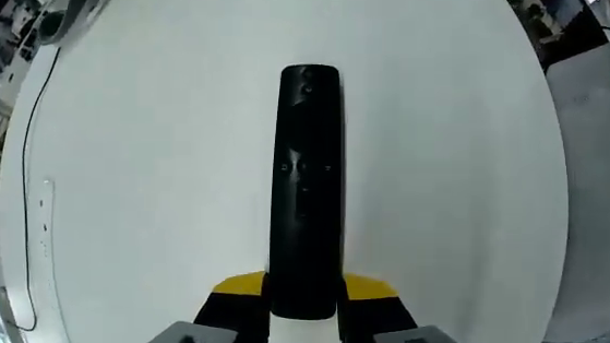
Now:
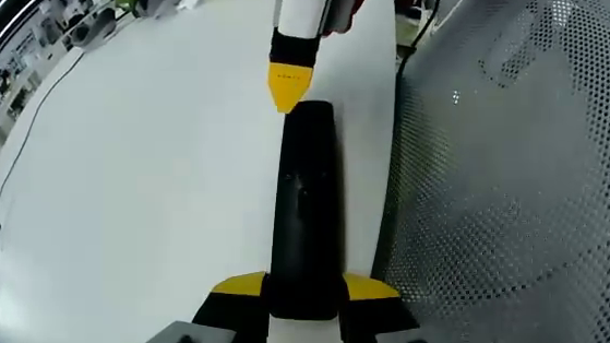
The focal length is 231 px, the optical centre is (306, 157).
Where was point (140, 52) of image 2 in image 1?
[202, 17]
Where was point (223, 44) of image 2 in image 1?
[390, 9]
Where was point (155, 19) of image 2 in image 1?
out of view
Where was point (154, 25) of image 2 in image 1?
out of view
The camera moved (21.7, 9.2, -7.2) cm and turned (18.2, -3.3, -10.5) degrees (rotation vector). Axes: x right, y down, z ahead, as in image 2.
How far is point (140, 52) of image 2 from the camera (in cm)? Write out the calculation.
Match in image 1: (202, 17)
Lens distortion: too large to triangulate
Estimated depth ≈ 29.0 cm
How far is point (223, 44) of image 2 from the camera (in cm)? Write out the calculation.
Match in image 1: (390, 9)
Lens distortion: too large to triangulate
Estimated depth ≈ 26.7 cm
